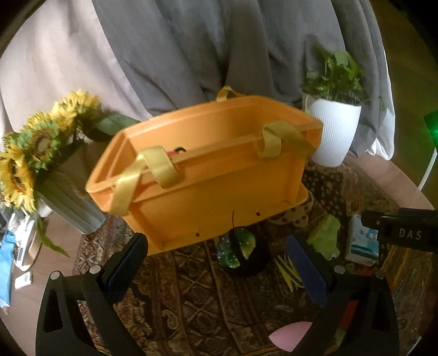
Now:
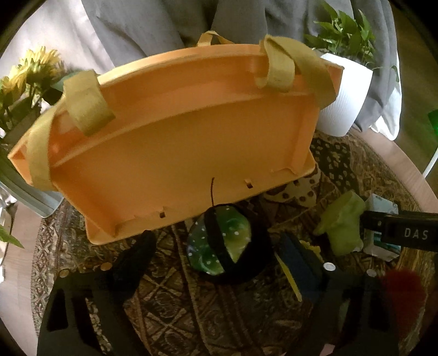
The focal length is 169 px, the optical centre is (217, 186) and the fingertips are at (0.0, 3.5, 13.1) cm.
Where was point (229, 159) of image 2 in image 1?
[243, 198]
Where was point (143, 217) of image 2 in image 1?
[183, 236]
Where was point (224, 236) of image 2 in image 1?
[240, 244]
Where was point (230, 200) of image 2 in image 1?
[245, 224]
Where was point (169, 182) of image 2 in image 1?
[204, 213]
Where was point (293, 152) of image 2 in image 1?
[289, 189]
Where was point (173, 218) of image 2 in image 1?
[205, 236]
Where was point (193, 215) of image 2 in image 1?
[219, 234]
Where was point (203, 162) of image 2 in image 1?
[227, 201]
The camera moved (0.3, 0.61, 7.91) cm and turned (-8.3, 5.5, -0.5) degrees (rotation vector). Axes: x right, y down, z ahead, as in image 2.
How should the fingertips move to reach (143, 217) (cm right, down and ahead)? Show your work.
Same point in image 1: (183, 236)
Lens distortion: too large to triangulate
Estimated depth ≈ 15.8 cm
Right of the camera ≈ -7.6 cm
Down from the camera ≈ 3.2 cm
From the fingertips = (right, down, depth) − fingertips = (-7.6, 3.2, 15.8) − (0.0, 3.5, 13.1) = (-7.6, -0.3, 2.7) cm
Would the fingertips close on that exact spot? no
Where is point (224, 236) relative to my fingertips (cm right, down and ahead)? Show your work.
Same point in image 1: (240, 244)
Lens distortion: too large to triangulate
Estimated depth ≈ 9.9 cm
Right of the camera ≈ 0.4 cm
Down from the camera ≈ 3.1 cm
From the fingertips = (right, down, depth) − fingertips = (0.4, 3.1, 9.9) − (0.0, 3.5, 13.1) = (0.4, -0.4, -3.2) cm
Would the fingertips close on that exact spot? maybe
